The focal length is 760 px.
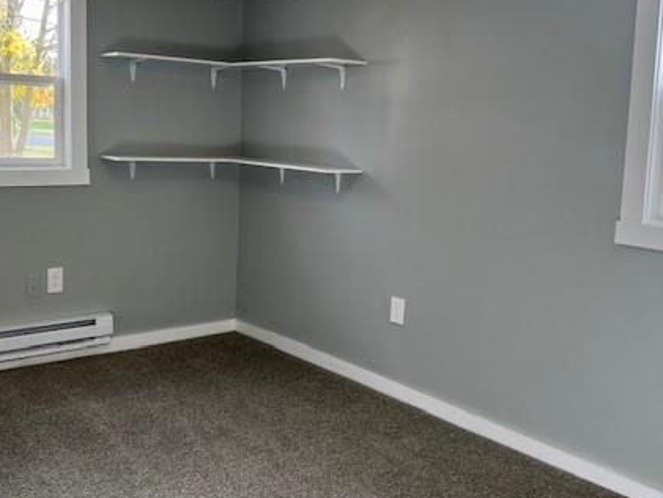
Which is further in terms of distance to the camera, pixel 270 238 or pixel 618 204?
pixel 270 238

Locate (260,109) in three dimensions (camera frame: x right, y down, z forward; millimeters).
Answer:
(-440, -867, 4664)

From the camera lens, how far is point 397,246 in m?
3.85

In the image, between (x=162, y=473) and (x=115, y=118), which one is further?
(x=115, y=118)

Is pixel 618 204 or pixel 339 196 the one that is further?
pixel 339 196

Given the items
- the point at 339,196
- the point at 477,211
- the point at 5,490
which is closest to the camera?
the point at 5,490

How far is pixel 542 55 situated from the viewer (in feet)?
10.2

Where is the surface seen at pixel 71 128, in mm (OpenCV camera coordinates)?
(-1428, -663, 4140)

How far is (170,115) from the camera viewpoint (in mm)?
4506

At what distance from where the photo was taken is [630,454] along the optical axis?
2.97 m

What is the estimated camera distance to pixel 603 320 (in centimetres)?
301

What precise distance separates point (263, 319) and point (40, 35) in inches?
82.5

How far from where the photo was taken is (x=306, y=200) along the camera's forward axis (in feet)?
14.4

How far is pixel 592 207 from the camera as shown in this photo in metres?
3.01

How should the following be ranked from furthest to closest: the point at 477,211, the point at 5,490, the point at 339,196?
the point at 339,196 → the point at 477,211 → the point at 5,490

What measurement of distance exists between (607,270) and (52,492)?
2282 millimetres

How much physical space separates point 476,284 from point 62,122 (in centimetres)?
241

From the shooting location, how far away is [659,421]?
9.41ft

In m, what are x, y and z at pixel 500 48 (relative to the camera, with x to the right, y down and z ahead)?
(0.74, -0.88, 3.27)

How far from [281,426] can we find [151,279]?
152 cm

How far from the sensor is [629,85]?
2844 millimetres

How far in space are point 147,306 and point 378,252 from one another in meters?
1.54

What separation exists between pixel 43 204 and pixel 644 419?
315 centimetres
